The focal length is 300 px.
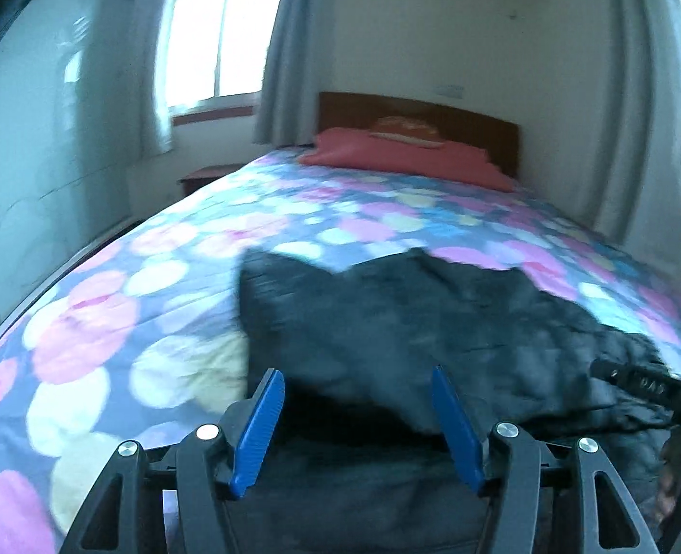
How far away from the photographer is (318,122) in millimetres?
1514

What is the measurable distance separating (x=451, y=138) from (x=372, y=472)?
173.4 cm

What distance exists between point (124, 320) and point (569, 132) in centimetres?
163.6

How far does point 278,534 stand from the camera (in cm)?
11.0

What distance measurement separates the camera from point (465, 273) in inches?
14.49

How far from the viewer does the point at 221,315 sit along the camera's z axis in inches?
12.26

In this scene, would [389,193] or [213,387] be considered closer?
[213,387]

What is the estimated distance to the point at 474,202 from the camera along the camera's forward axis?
2.798 ft

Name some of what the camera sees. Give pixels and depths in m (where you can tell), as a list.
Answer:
- black jacket (427, 324)
- headboard (419, 112): 1.451 m

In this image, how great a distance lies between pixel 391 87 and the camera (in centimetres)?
145.2

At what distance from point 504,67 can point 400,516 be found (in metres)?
2.082

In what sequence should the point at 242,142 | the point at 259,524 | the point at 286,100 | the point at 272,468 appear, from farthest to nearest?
the point at 242,142 > the point at 286,100 > the point at 272,468 > the point at 259,524

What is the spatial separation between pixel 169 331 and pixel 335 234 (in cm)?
34.1

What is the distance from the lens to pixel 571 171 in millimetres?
946

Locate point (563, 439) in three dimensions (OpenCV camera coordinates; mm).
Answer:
(185, 133, 164)

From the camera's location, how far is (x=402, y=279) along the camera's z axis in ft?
1.058

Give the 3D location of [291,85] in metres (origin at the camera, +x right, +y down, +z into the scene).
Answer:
(-0.283, -1.064, 1.363)

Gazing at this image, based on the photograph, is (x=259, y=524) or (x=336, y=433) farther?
(x=336, y=433)
